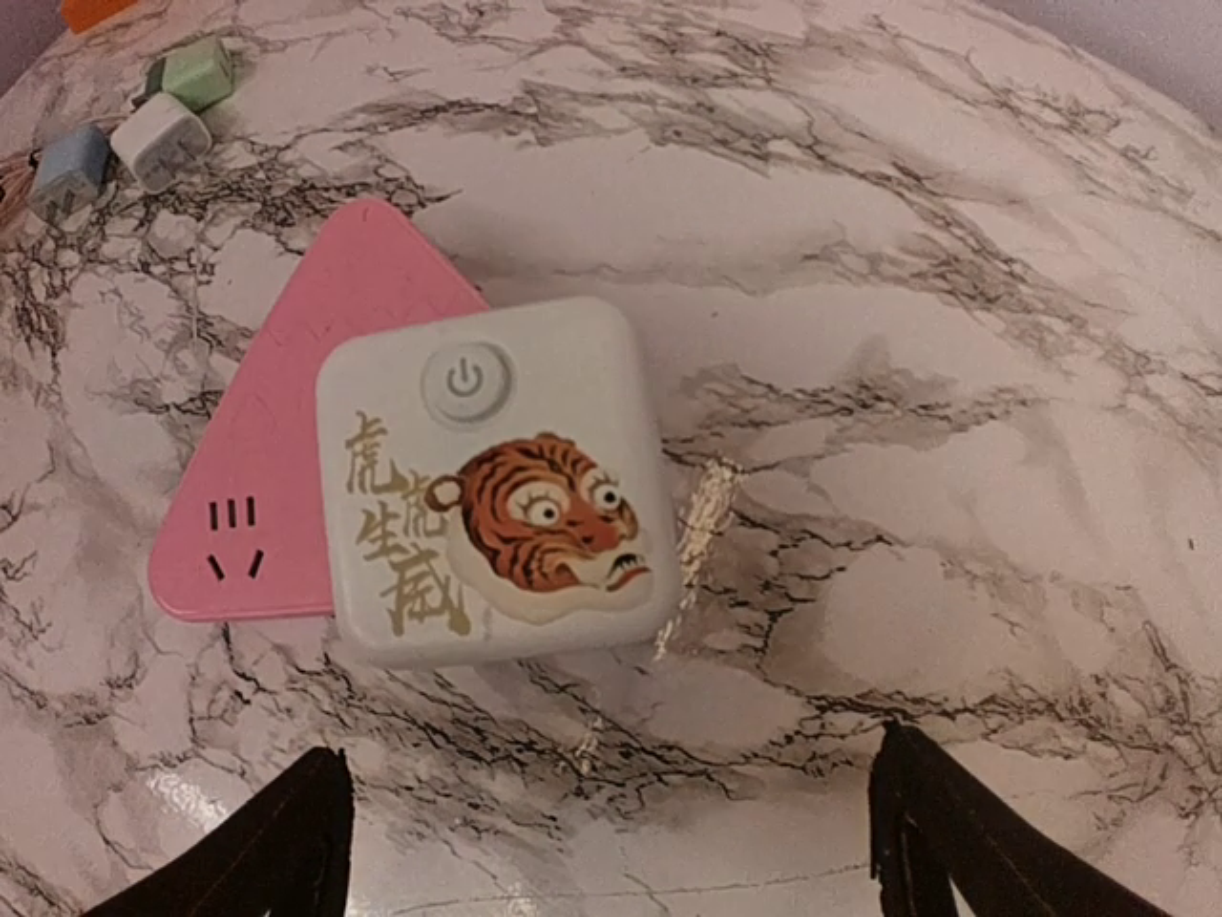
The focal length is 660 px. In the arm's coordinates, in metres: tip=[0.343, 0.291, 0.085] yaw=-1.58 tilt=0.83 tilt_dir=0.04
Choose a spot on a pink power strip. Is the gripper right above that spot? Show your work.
Pink power strip: pixel (239, 553)
Where the gripper would land: (618, 753)
Offset right in the picture: about -0.099 m
Offset up in the picture: about 0.049 m
Picture right, in the arm's axes = (cos(yaw), sin(yaw)) = (cos(-1.58), sin(-1.58)) = (-0.009, -1.000)
Picture up, in the arm's axes = (-sin(yaw), cos(yaw)) = (1.000, -0.009)
Move = offset right * picture right + offset up * picture up = -0.099 * (-0.009, -1.000) + 0.049 * (1.000, -0.009) = (0.050, 0.099) m
Target = tip + move = (0.343, 0.291) + (0.050, 0.099) = (0.393, 0.390) m
Length of the move = sqrt(0.050^2 + 0.099^2) = 0.111 m
Lined up (within 0.02 m)? 0.111 >= 0.02, so no
